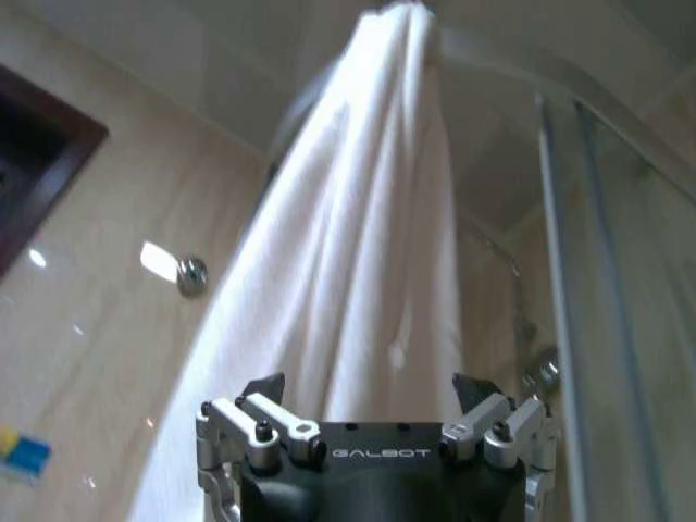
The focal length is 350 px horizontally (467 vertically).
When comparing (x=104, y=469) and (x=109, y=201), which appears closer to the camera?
(x=104, y=469)

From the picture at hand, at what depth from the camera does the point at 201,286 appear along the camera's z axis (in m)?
1.042

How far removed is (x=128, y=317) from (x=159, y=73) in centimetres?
65.1

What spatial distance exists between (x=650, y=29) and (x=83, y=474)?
1.544m

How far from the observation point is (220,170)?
1223mm

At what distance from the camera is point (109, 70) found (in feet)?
3.953

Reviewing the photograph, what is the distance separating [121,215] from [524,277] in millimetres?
1262

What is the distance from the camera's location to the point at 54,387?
833 millimetres

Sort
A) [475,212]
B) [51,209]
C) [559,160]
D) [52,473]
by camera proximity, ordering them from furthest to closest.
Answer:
[475,212] → [51,209] → [52,473] → [559,160]

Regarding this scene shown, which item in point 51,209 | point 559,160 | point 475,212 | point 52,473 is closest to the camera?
point 559,160

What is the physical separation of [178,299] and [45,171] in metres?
0.480

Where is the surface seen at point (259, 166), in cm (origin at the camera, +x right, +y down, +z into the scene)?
(-33.0, -28.0, 128.5)

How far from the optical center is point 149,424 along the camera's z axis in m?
0.877

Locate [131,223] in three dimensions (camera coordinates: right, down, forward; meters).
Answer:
(-0.652, -0.101, 1.043)

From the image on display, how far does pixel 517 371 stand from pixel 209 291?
3.026ft

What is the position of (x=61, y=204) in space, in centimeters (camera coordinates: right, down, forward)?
(-82.0, -13.7, 99.4)

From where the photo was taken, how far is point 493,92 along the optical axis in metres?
0.992

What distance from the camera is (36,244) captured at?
93.3 centimetres

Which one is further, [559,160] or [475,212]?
[475,212]

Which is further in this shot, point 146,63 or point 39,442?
point 146,63

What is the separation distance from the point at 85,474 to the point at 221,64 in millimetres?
926

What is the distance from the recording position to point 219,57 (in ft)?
3.655

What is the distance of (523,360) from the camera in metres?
0.992
